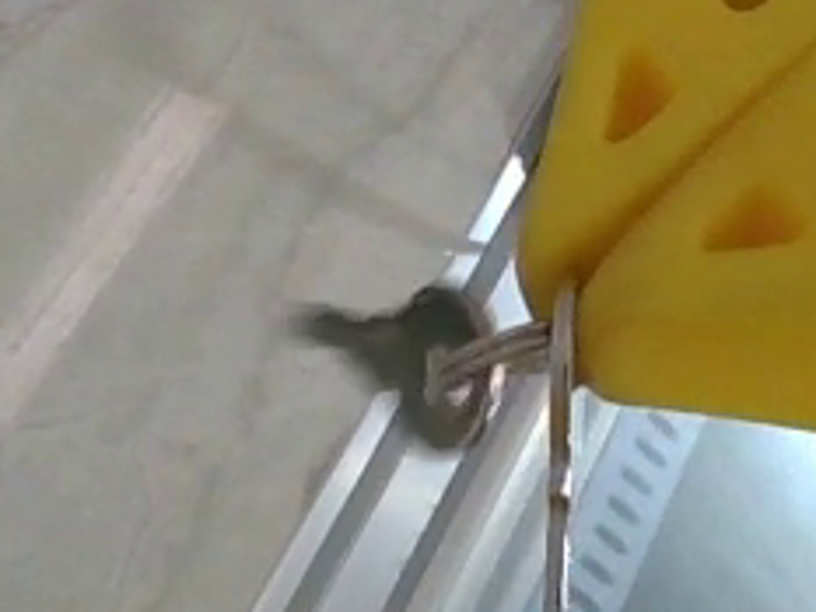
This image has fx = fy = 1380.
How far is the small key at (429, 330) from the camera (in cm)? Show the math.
Physical size ≈ 3.8 cm
Edge pixels: (377, 388), (462, 294)
Apparent size = sqrt((462 - 377)^2 + (388 - 294)^2) = 127 px
Distance from the camera = focal length * physical size / apparent size = 1380 * 3.8 / 127 = 41.3 cm
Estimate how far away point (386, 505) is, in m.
0.393
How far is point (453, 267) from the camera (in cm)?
41.1
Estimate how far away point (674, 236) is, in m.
0.090
